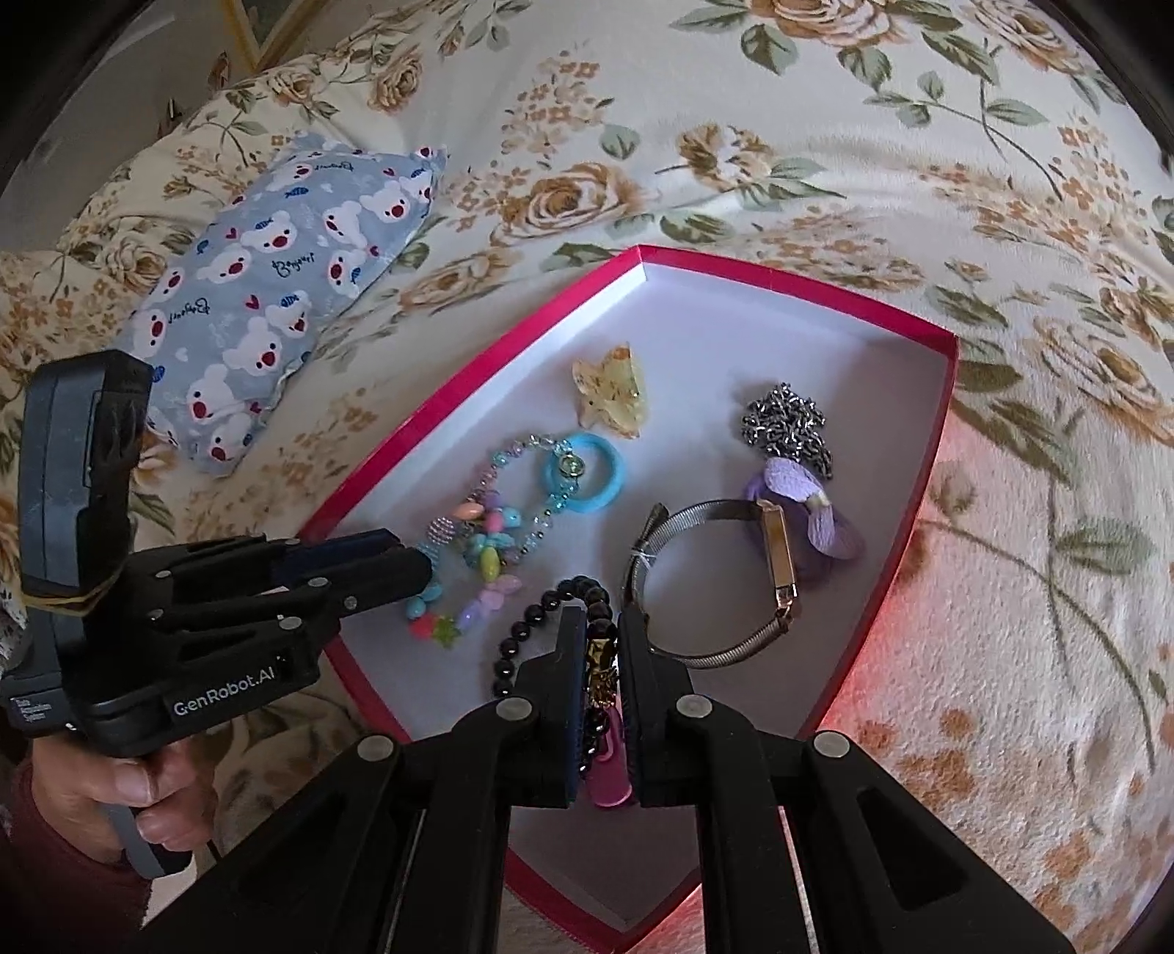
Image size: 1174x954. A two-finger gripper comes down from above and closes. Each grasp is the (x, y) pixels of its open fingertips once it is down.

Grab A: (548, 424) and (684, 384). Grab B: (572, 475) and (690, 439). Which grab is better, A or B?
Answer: A

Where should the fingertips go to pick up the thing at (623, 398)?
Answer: [[563, 416], [667, 387]]

